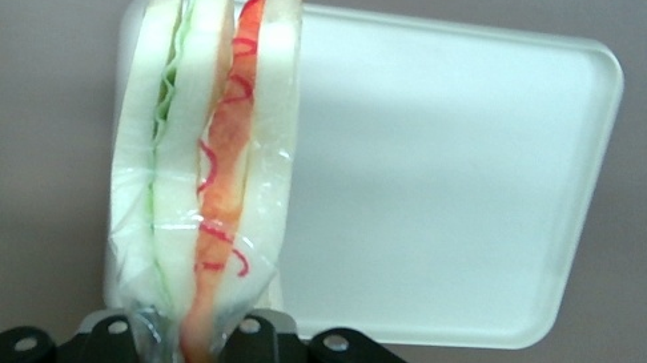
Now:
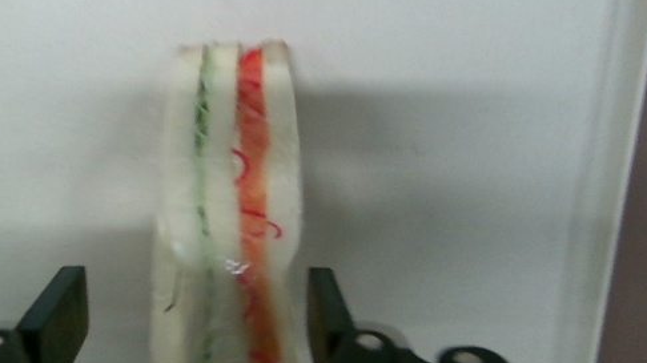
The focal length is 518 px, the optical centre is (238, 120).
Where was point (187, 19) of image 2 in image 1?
[361, 77]
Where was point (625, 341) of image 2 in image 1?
[582, 290]
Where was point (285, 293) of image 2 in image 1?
moved
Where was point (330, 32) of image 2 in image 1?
[440, 92]
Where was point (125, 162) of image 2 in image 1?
[312, 157]
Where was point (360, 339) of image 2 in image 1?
on the gripper
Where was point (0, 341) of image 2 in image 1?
on the gripper
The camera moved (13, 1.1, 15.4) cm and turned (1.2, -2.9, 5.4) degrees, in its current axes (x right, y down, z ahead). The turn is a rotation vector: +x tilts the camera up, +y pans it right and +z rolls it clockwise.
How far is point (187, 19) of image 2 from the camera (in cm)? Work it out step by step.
In image 1: (361, 77)
Lens distortion: small
With the camera's turn undone = (361, 77) rotated by (-1.2, 2.9, -5.4) degrees = (385, 75)
Shift in x = 385 - 187 = 198 px
Pixels from centre = 385 - 238 = 147 px
Depth = (focal length · move right - pixels from centre · move ahead) / shift = (518 · 13 - 147 · 15.4) / 198 = (6734 - 2263.8) / 198 = 4470.2 / 198 = 22.6 cm
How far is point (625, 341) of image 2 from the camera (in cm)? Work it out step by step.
In image 1: (582, 290)
Lens distortion: small
With the camera's turn undone = (582, 290) rotated by (-1.2, 2.9, -5.4) degrees = (639, 273)
Shift in y = 273 - 341 = -68 px
Pixels from centre = 273 - 120 = 153 px
Depth = (focal length · move down - pixels from centre · move ahead) / shift = (518 · 1.1 - 153 · 15.4) / (-68) = (569.8 - 2356.2) / (-68) = -1786.4 / (-68) = 26.3 cm
